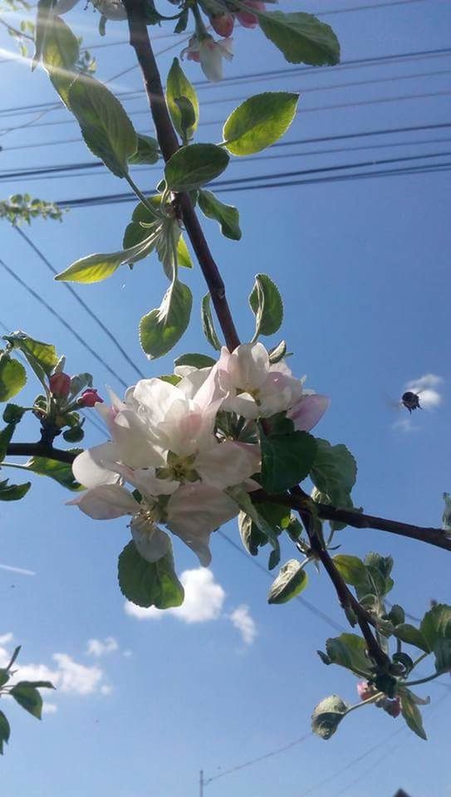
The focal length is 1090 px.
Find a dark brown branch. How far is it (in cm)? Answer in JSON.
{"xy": [340, 584], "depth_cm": 46.4}
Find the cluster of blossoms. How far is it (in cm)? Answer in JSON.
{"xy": [188, 447], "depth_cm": 36.7}
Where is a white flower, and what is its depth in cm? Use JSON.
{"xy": [209, 55], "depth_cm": 50.7}
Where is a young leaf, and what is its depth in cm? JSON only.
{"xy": [103, 124], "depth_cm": 38.3}
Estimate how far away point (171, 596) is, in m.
0.40
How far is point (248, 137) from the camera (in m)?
0.43
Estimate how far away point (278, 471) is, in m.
0.37
